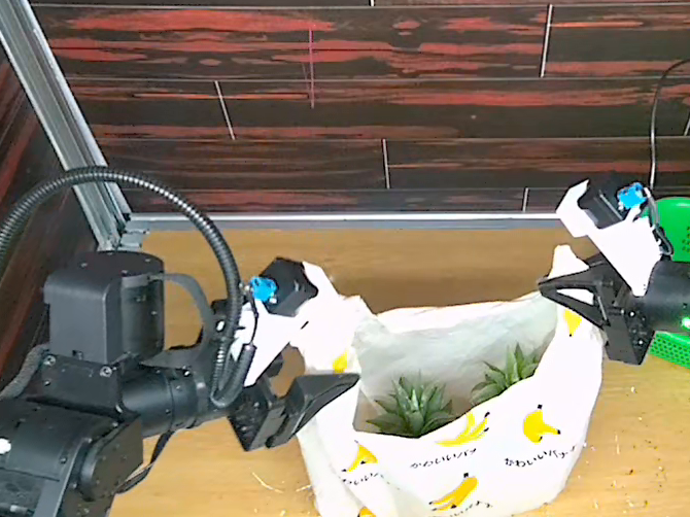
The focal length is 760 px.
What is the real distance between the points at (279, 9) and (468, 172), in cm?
37.6
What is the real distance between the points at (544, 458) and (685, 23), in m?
0.60
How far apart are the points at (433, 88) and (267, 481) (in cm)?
57.5
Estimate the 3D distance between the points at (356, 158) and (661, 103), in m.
0.46
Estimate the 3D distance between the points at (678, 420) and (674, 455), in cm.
5.6
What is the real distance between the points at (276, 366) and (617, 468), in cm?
56.7
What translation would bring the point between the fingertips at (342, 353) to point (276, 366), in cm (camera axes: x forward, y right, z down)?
-7.9, -3.8, 0.3
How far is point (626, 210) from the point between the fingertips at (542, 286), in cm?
13.6
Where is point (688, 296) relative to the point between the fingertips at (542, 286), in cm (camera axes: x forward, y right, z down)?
-10.5, 9.5, 0.8
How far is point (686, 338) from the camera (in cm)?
61.4
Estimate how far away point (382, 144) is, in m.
1.15
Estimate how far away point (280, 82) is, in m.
1.05
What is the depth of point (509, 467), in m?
0.77
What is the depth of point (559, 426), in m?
0.74
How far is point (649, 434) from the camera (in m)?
0.99
